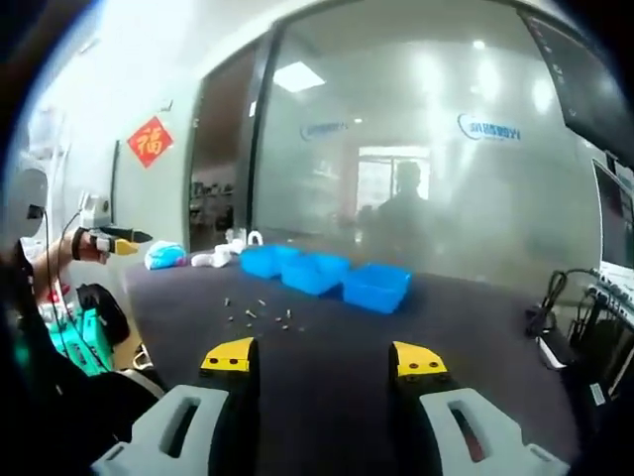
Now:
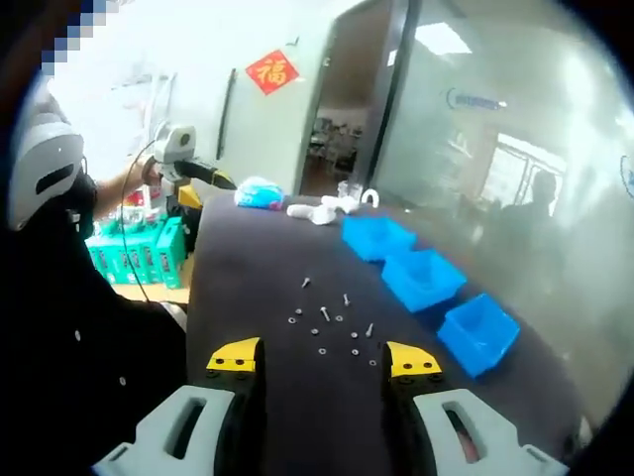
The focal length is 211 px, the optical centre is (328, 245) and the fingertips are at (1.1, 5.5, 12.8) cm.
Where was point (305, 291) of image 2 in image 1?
[229, 306]
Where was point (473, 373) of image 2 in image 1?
[388, 310]
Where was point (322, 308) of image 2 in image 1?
[247, 311]
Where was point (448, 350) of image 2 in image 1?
[359, 306]
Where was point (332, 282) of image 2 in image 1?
[247, 296]
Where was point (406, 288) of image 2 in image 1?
[306, 281]
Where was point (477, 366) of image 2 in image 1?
[389, 305]
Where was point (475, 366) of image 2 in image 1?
[387, 305]
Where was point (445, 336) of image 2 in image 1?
[350, 297]
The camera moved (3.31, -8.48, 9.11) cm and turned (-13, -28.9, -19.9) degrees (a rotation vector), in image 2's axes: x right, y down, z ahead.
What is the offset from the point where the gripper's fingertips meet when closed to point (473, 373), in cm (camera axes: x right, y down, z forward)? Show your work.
Same point in image 1: (388, 310)
Lens distortion: too large to triangulate
Depth ≈ 21.8 cm
Right of the camera ≈ 21.9 cm
Down from the camera ≈ 19.4 cm
Offset = (right, down, depth) - fingertips = (21.9, 19.4, 21.8) - (1.1, 5.5, 12.8) = (20.8, 13.9, 9.0) cm
Between the fingers? no
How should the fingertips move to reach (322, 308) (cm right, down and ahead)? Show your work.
Same point in image 1: (247, 311)
Lens distortion: small
With the camera's turn undone = (247, 311) rotated by (13, 28.9, 19.9) degrees = (349, 248)
Disparity in y = 248 - 308 = -60 px
Pixels from centre = 248 - 245 = 3 px
Depth = (focal length * move down - pixels from centre * move ahead) / disparity = (211 * (-8.48) - 3 * 9.11) / (-60) = (-1789.28 - 27.33) / (-60) = -1816.61 / (-60) = 30.3 cm
Right of the camera ≈ -0.9 cm
Down from the camera ≈ 9.4 cm
Offset = (right, down, depth) - fingertips = (-0.9, 9.4, 30.3) - (1.1, 5.5, 12.8) = (-2.0, 3.9, 17.5) cm
Between the fingers? no
